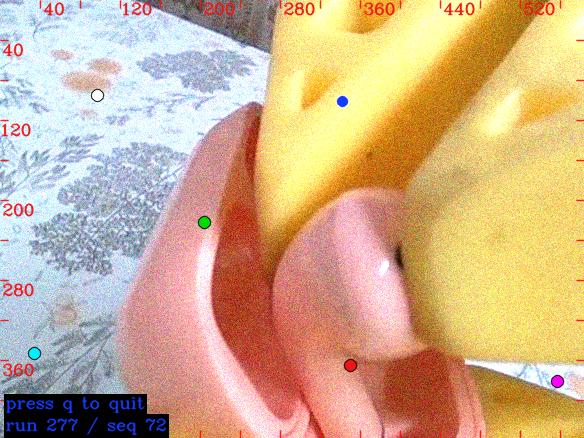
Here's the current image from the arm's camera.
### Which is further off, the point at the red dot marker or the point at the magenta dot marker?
the point at the magenta dot marker

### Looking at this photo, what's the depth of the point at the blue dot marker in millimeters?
61 mm

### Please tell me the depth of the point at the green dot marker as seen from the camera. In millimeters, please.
63 mm

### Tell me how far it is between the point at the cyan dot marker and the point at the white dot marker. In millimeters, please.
275 mm

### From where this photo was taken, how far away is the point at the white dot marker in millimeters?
531 mm

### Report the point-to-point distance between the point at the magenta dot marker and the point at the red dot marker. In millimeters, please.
358 mm

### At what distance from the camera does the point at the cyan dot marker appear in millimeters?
315 mm

